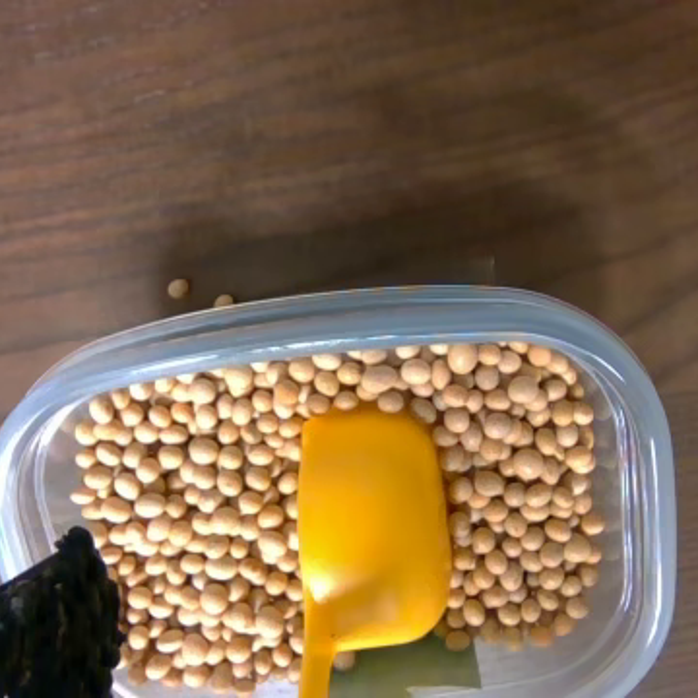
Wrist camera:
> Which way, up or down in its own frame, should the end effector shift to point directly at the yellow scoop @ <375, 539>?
Down
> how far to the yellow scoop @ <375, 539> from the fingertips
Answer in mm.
About 58 millimetres
